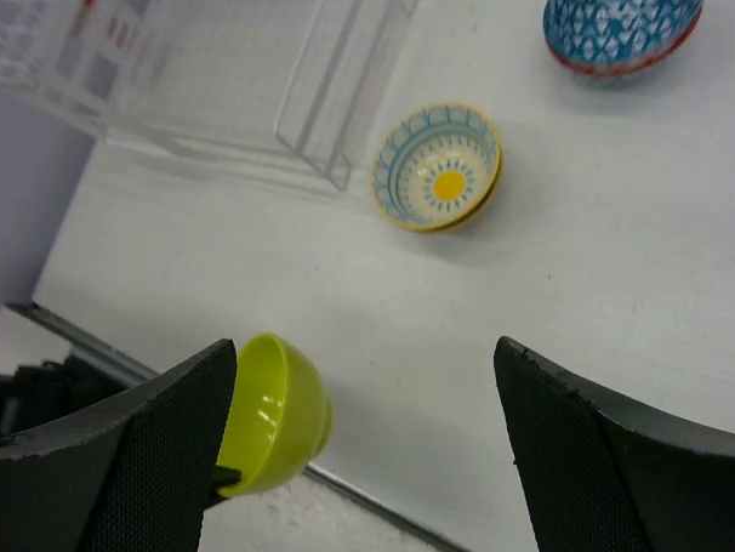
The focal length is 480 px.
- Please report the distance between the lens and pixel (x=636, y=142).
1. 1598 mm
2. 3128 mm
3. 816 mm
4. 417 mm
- 4. 417 mm
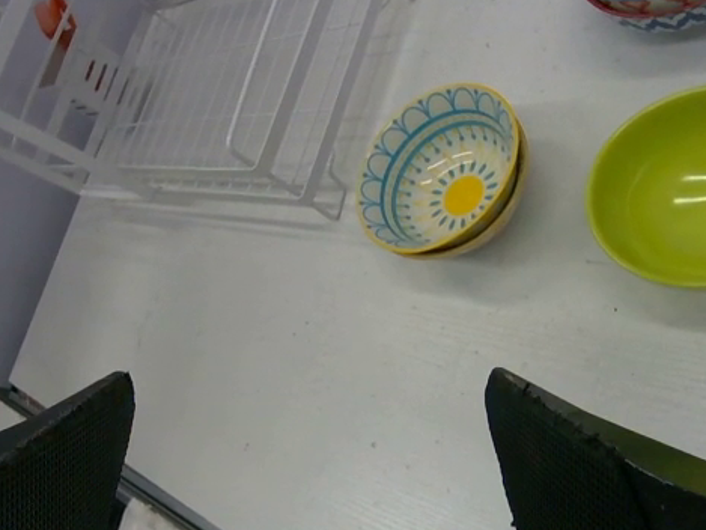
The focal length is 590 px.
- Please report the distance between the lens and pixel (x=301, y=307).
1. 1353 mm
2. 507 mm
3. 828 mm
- 2. 507 mm
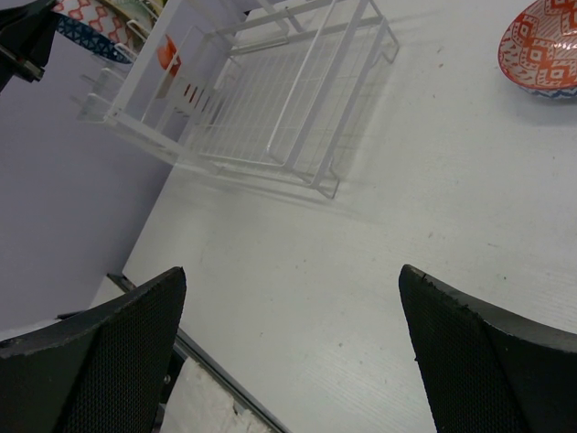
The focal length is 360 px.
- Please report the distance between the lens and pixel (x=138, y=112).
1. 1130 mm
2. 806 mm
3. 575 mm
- 2. 806 mm
